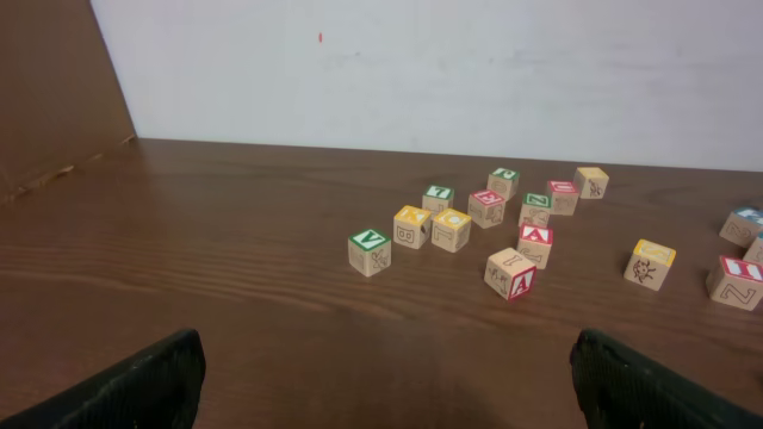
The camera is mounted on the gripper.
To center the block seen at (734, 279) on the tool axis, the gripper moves 29.2 centimeters right and 11.7 centimeters down.
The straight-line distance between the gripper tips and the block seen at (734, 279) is 36.9 centimeters.
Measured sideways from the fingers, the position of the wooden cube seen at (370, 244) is 1.3 centimeters left.
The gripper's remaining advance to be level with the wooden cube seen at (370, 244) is 23.7 centimeters.
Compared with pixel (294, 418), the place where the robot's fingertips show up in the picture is higher.
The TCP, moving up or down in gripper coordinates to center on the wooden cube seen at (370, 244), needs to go 11.0 centimeters down.
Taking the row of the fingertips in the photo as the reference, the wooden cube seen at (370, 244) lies above it.
